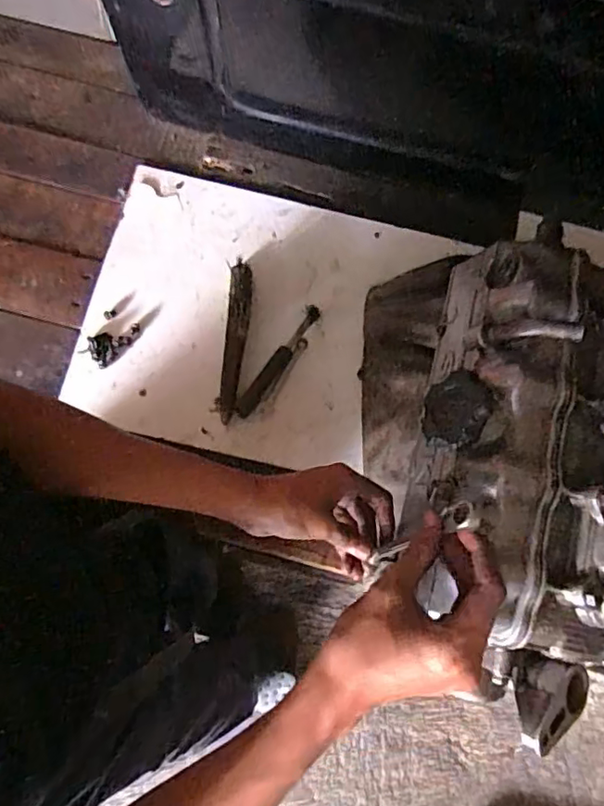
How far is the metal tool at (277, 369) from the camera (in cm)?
74.4
